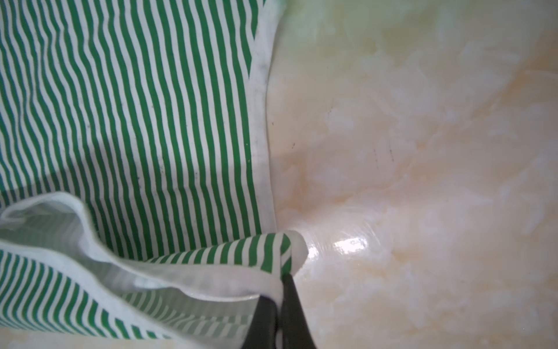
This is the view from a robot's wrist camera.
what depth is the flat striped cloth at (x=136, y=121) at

Along the camera's viewing axis, the flat striped cloth at (x=136, y=121) is 14.7 centimetres out.

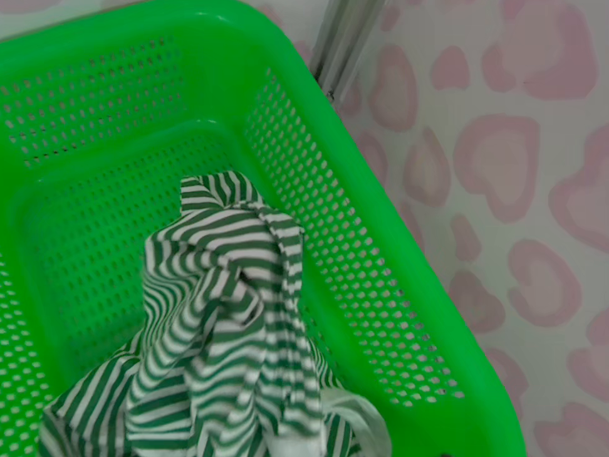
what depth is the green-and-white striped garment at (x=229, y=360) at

Along the camera's viewing axis, the green-and-white striped garment at (x=229, y=360) is 20.5 centimetres out.

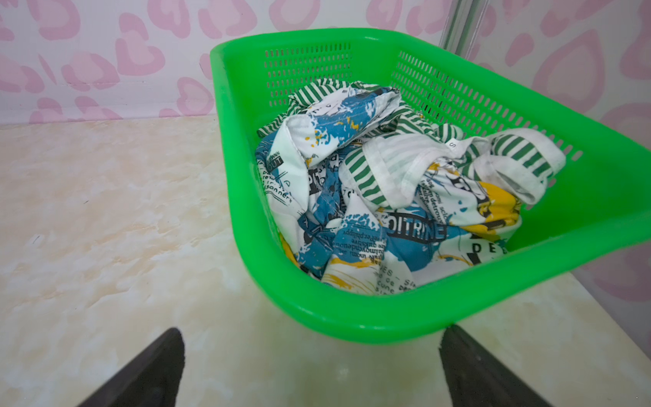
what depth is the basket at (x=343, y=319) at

Along the camera's viewing axis, the basket at (x=343, y=319) is 9.1 centimetres out.

